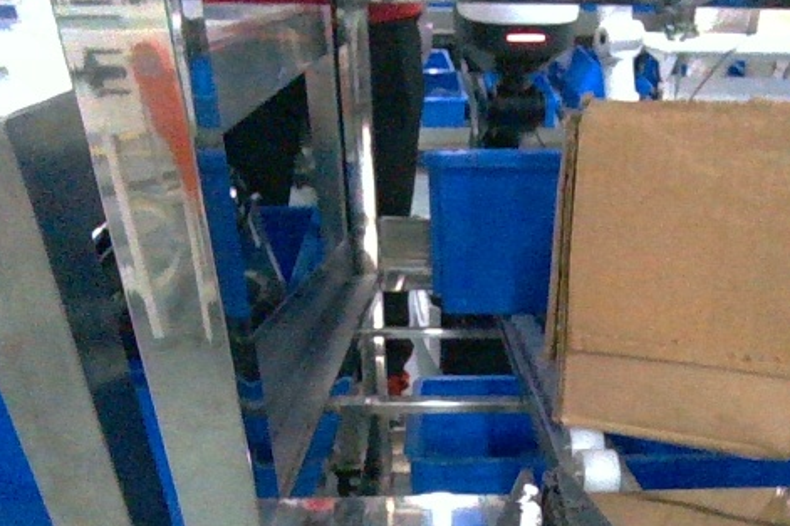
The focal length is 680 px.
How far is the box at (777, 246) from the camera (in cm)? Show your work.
True span ≈ 20.0 cm
Edges: (773, 457), (780, 104)
Span in the image = √((780 − 773)² + (457 − 104)²) = 353 px
Distance = focal length × true span ÷ span in the image = 680 × 20.0 ÷ 353 = 38.5 cm
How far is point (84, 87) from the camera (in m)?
0.238
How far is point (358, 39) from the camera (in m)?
0.909
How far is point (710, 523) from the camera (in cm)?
36.6
